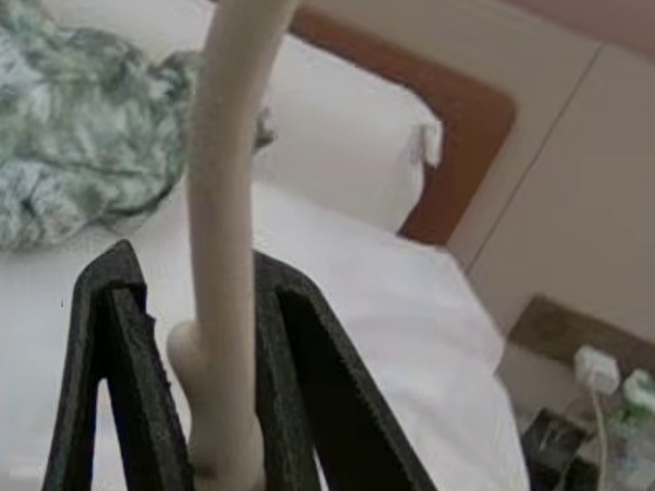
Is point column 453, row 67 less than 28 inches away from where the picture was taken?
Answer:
no
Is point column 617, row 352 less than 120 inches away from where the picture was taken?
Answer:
yes
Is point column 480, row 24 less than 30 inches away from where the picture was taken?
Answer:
no
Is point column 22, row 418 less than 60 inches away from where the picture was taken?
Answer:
yes
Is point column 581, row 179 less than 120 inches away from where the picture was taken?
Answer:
yes
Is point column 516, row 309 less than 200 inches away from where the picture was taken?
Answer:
yes
